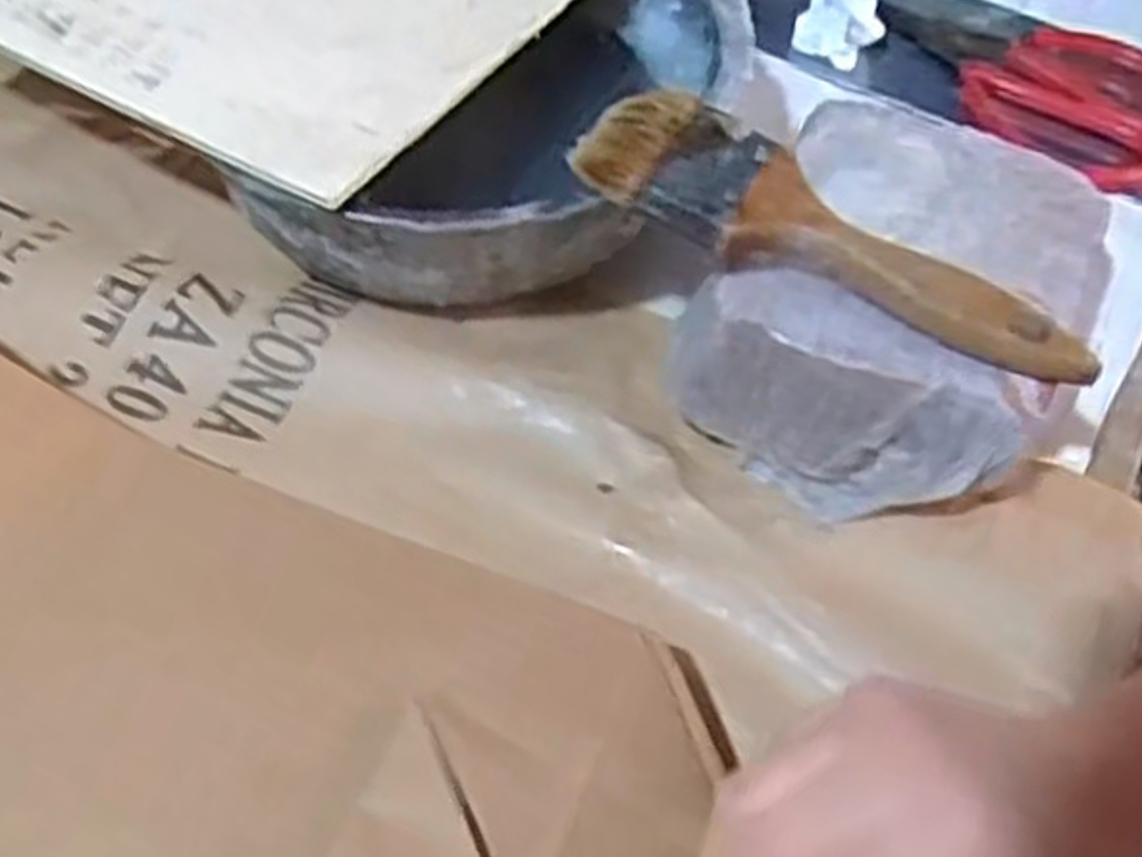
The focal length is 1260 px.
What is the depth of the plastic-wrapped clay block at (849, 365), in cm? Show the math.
Opposite edges: (1046, 157), (812, 514)
Physical size parallel to the image plane ≈ 15.3 cm
Apparent size = √((1046 - 812)² + (514 - 157)²) = 427 px
Distance = focal length × physical size / apparent size = 1260 × 15.3 / 427 = 45.1 cm
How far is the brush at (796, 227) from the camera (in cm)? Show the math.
Opposite edges: (606, 111), (1085, 387)
Physical size parallel to the image plane ≈ 17.8 cm
Apparent size = √((1085 - 606)² + (387 - 111)²) = 553 px
Distance = focal length × physical size / apparent size = 1260 × 17.8 / 553 = 40.6 cm
